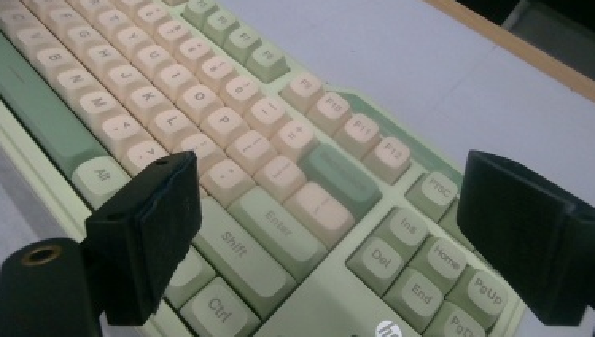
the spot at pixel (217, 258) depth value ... 13 centimetres
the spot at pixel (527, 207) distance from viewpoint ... 7 centimetres
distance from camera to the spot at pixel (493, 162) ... 8 centimetres
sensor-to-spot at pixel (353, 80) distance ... 26 centimetres
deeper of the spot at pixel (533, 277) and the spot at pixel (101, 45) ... the spot at pixel (101, 45)
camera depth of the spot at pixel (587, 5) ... 119 centimetres
